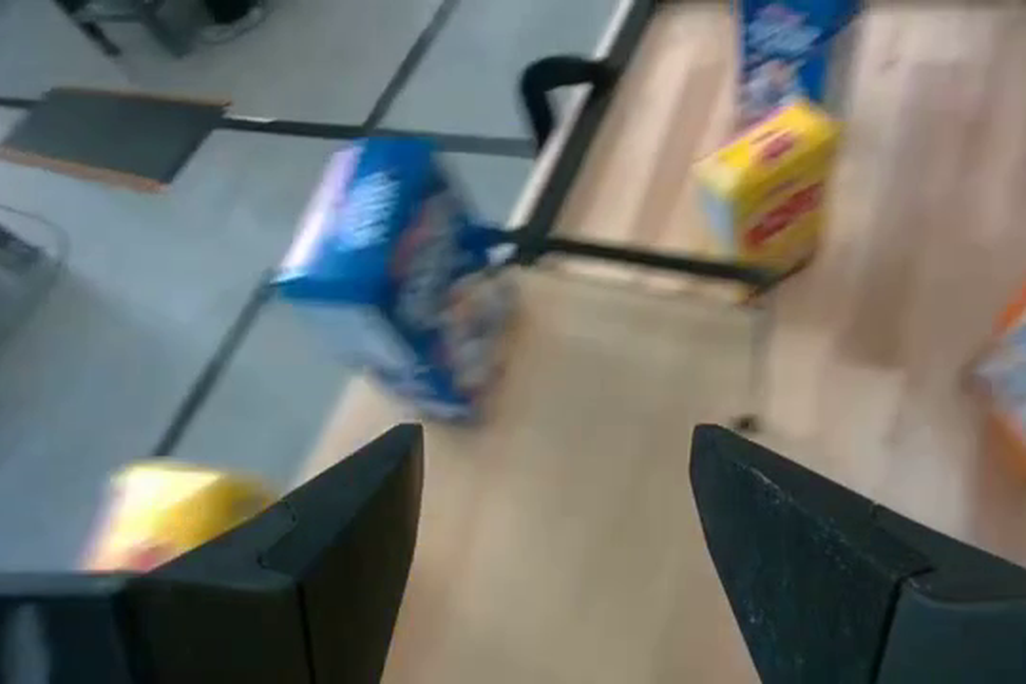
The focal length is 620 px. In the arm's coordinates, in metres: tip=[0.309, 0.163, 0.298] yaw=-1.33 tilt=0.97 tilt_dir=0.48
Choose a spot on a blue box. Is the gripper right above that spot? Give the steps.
Blue box: pixel (396, 270)
Going straight down, the gripper lands at: (676, 613)
Error right in the picture ≈ -0.069 m
Error up in the picture ≈ 0.098 m
Picture right, in the arm's axes = (cos(yaw), sin(yaw)) = (cos(-1.33), sin(-1.33)) = (0.238, -0.971)
Picture up, in the arm's axes = (-sin(yaw), cos(yaw)) = (0.971, 0.238)
Move = error right × picture right + error up × picture up = -0.069 × (0.238, -0.971) + 0.098 × (0.971, 0.238) = (0.079, 0.090) m
Target = tip + move = (0.309, 0.163) + (0.079, 0.090) = (0.388, 0.253) m
Distance to move = √(0.079² + 0.090²) = 0.120 m
Lined up (within 0.02 m)? 0.120 ≥ 0.02, so no
